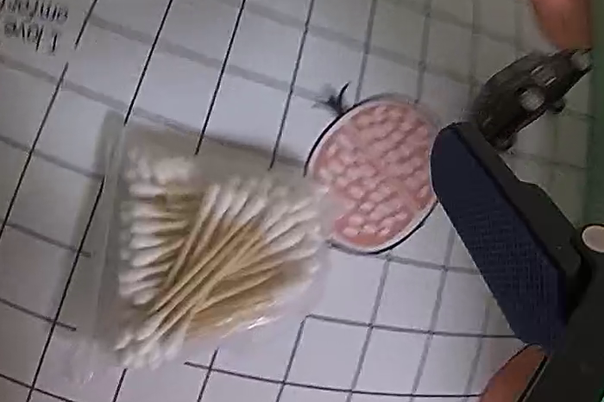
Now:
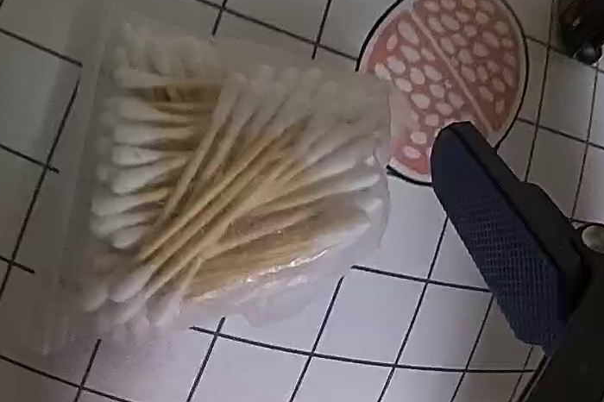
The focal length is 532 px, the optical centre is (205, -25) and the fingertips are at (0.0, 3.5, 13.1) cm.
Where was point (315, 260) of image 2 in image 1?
[275, 305]
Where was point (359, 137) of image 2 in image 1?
[304, 221]
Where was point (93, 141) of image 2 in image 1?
[115, 233]
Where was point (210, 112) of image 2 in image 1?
[197, 209]
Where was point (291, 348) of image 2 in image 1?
[268, 379]
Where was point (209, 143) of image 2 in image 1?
[197, 230]
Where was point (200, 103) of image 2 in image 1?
[189, 204]
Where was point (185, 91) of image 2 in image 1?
[178, 197]
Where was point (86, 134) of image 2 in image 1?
[109, 229]
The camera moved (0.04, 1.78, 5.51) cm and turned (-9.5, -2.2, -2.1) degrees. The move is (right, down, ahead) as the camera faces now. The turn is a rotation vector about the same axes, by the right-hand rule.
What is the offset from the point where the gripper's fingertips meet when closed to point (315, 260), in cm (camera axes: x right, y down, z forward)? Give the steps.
Same point in image 1: (275, 305)
Lens distortion: too large to triangulate
Estimated depth ≈ 11.2 cm
Right of the camera ≈ 2.6 cm
Down from the camera ≈ 6.8 cm
From the fingertips = (right, down, depth) - fingertips = (2.6, 6.8, 11.2) - (0.0, 3.5, 13.1) = (2.6, 3.3, -1.9) cm
Would closing now pinch that exact spot? no
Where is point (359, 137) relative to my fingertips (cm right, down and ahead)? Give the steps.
Same point in image 1: (304, 221)
Lens distortion: large, but it has little effect on this depth
With the camera's turn undone = (304, 221) rotated by (9.5, 2.2, 2.1) degrees = (312, 126)
Shift in x = 312 - 359 = -47 px
Pixels from centre = 312 - 205 = 107 px
Depth = (focal length · move right - pixels from centre · move ahead) / shift = (532 · 0.04 - 107 · 5.51) / (-47) = (21.28 - 589.57) / (-47) = -568.29 / (-47) = 12.1 cm
Right of the camera ≈ 3.7 cm
Down from the camera ≈ 3.9 cm
From the fingertips = (right, down, depth) - fingertips = (3.7, 3.9, 12.1) - (0.0, 3.5, 13.1) = (3.7, 0.4, -1.0) cm
Would closing now pinch that exact spot? maybe
